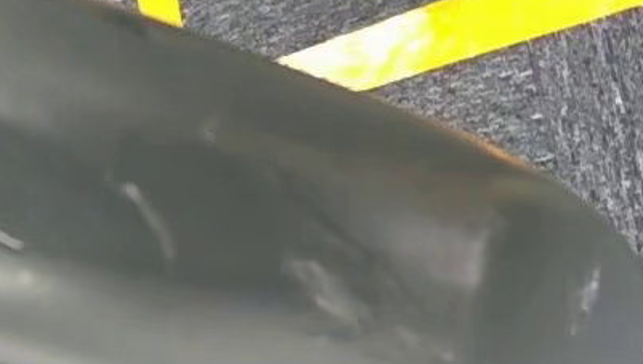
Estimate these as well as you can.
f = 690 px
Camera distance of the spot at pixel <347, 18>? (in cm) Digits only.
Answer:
73.5
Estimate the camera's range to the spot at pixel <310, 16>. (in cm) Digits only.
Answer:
75.5
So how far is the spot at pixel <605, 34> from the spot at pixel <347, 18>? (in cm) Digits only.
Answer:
25.1
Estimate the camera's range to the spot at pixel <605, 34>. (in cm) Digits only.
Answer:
62.2
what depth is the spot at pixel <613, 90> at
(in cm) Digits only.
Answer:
61.9
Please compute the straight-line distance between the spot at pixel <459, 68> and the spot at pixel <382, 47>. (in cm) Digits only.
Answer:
8.4
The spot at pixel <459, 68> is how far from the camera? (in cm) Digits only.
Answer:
68.2
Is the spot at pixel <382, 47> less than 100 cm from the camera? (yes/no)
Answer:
Yes
